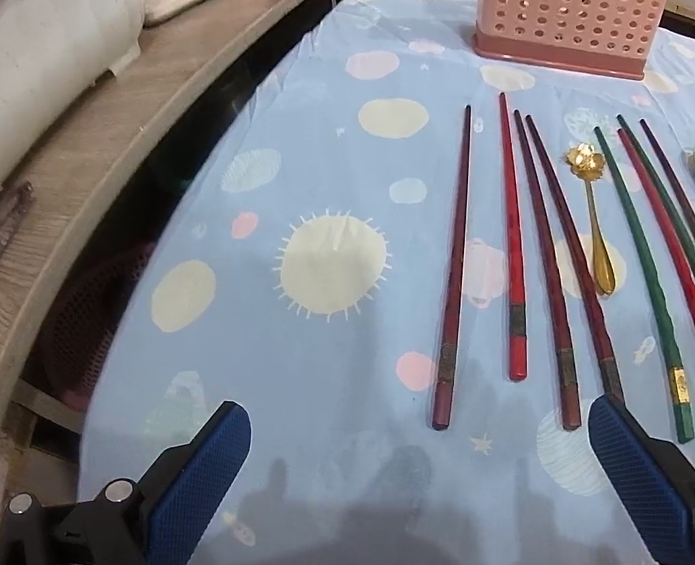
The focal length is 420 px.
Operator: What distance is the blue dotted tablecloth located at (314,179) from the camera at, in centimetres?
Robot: 26.7 cm.
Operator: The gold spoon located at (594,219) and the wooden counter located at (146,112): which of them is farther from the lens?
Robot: The wooden counter.
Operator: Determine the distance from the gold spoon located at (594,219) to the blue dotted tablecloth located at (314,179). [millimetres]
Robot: 181 mm.
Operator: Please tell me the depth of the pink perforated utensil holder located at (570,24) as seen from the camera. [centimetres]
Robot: 28.3 cm.
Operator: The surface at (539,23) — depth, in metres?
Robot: 0.293 m.
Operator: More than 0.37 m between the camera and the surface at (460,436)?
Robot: No.
